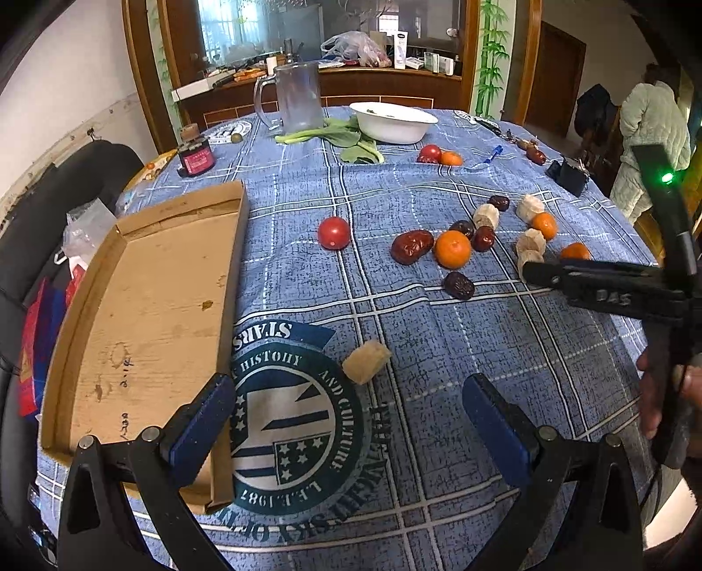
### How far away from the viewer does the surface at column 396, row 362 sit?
18.0 cm

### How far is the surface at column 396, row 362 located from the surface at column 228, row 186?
25.3 cm

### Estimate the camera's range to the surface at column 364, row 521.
11.6 cm

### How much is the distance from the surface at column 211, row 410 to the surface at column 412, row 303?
16.2 cm

